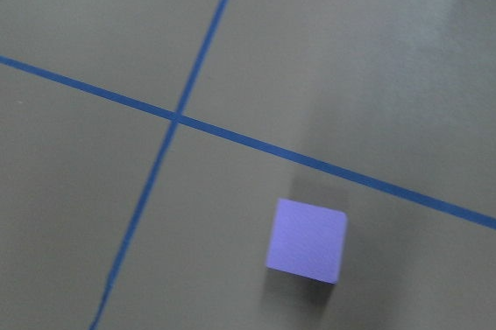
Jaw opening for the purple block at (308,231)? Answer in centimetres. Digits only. 6.2
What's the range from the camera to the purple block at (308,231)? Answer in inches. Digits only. 13.8
